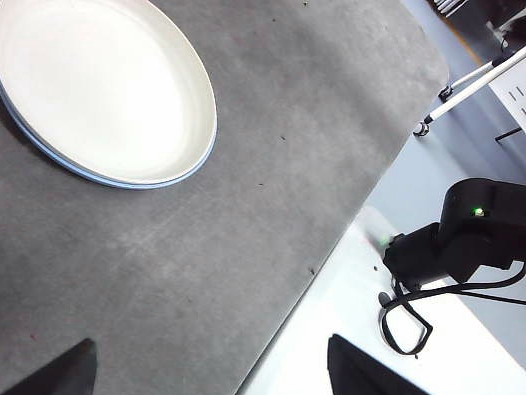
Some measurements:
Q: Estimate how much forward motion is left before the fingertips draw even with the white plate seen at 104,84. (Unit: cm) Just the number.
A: 33.4
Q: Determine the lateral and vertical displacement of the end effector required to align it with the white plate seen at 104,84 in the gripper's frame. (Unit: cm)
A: left: 10.1; up: 5.9
